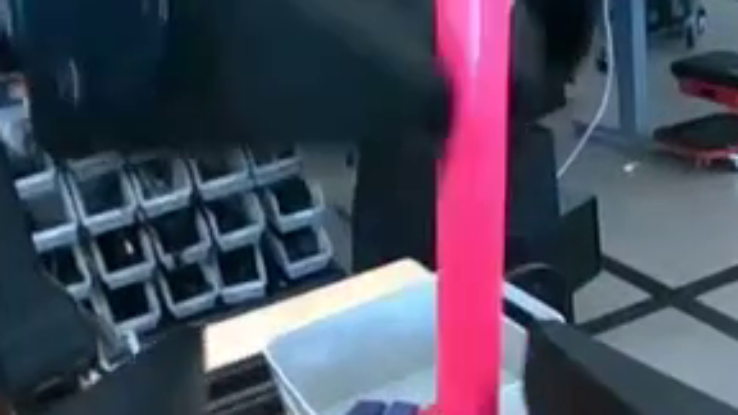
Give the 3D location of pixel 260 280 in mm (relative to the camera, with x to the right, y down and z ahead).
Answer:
(-331, 218, 2450)

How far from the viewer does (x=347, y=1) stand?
97 millimetres

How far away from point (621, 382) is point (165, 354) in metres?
0.05

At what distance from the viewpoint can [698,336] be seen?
7.124ft

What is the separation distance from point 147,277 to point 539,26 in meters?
2.22

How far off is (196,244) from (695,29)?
282.6 centimetres

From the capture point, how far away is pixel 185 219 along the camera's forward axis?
230.5cm

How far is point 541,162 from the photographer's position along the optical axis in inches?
72.56

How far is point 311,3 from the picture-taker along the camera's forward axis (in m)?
0.10

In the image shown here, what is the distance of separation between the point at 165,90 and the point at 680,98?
373.6 cm

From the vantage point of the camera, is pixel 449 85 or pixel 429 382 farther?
pixel 429 382

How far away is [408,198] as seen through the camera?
6.352ft

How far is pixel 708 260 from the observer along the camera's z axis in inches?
99.42

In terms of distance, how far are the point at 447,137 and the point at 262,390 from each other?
2.028ft

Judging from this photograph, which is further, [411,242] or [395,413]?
[411,242]

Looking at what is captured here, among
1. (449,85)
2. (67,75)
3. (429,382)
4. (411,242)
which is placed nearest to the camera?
(449,85)

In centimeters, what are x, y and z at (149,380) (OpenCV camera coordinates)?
(-2.3, 1.8, 8.3)

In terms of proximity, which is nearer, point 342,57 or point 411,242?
point 342,57

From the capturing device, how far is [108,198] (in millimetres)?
2195

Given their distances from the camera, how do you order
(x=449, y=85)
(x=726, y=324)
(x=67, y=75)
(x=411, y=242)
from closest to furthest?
1. (x=449, y=85)
2. (x=67, y=75)
3. (x=411, y=242)
4. (x=726, y=324)

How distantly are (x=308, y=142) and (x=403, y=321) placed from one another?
1.937 feet

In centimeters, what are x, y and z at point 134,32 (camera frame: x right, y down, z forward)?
(-3.7, -2.8, 12.7)

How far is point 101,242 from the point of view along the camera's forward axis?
7.257 ft
